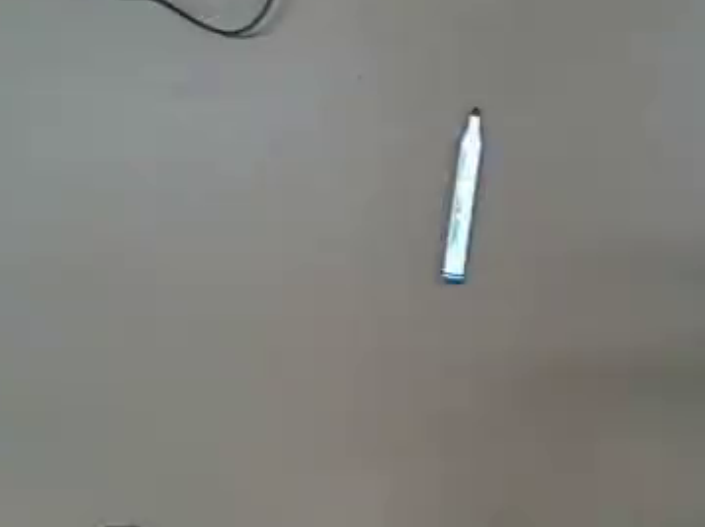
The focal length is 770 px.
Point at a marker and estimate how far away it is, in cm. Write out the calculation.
Location: (472, 137)
Endpoints: (452, 280), (475, 110)
Size in pixels = √((475 − 452)² + (280 − 110)²) = 172 px
Physical size ≈ 13.4 cm
Distance = focal length × physical size / size in pixels = 770 × 13.4 / 172 = 60.0 cm
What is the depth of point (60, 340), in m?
0.64
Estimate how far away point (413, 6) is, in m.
0.59
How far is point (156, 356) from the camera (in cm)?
63.7
